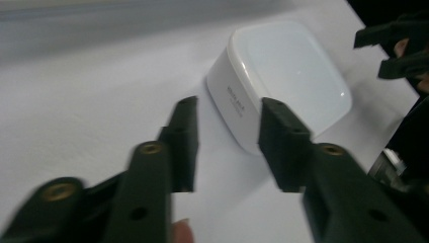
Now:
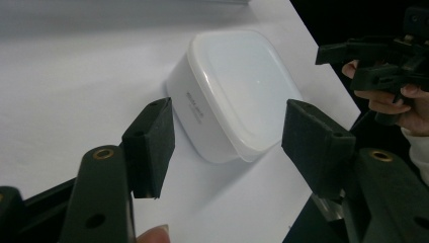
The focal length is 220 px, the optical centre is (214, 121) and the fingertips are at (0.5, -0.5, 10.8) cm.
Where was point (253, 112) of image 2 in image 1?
[294, 103]
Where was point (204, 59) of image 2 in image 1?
[244, 53]
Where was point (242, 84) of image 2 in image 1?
[282, 76]
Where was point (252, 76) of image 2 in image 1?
[292, 67]
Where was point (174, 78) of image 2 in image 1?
[214, 73]
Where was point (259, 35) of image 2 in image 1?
[299, 24]
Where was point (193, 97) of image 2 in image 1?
[234, 92]
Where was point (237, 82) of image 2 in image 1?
[277, 74]
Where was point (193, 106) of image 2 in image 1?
[234, 100]
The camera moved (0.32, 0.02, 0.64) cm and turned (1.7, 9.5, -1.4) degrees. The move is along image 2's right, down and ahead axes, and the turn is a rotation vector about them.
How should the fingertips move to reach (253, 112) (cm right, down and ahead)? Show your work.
Match in image 1: (294, 103)
Lens distortion: small
Without the rotation = (294, 103) rotated by (-1.7, -9.5, 1.4) degrees = (255, 112)
Parallax in x = 255 - 253 = 2 px, too small to triangulate
Estimated depth ~ 18.1 cm
Right of the camera = (x - centre x) * depth / focal length = (253 - 214) * 18.1 / 220 = 3.2 cm
Down from the camera = (y - centre y) * depth / focal length = (112 - 121) * 18.1 / 220 = -0.7 cm
From the fingertips = (right, down, depth) - fingertips = (3.2, -0.7, 18.1) - (0.5, -0.5, 10.8) = (2.7, -0.2, 7.3) cm
If I closed now, would that point be between the fingertips? no
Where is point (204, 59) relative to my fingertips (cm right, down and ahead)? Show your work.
Match in image 1: (244, 53)
Lens distortion: small
Without the rotation = (244, 53) rotated by (-1.7, -9.5, 1.4) degrees = (209, 61)
Parallax in x = 209 - 204 = 5 px, too small to triangulate
Estimated depth ~ 17.0 cm
Right of the camera = (x - centre x) * depth / focal length = (204 - 214) * 17.0 / 220 = -0.8 cm
Down from the camera = (y - centre y) * depth / focal length = (59 - 121) * 17.0 / 220 = -4.8 cm
From the fingertips = (right, down, depth) - fingertips = (-0.8, -4.8, 17.0) - (0.5, -0.5, 10.8) = (-1.3, -4.3, 6.2) cm
If I closed now, would that point be between the fingertips? no
